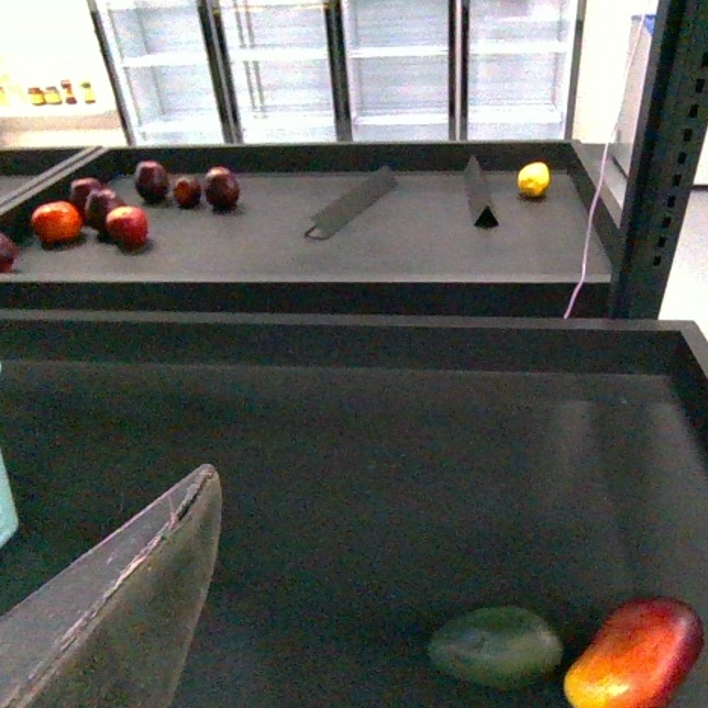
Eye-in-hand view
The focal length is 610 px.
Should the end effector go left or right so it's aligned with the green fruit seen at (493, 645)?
Right.
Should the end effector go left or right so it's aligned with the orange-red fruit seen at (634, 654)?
Right.
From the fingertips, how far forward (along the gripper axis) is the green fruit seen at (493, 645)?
About 21 cm, forward only.
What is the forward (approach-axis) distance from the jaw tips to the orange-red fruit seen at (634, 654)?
The orange-red fruit seen at (634, 654): 20 cm.
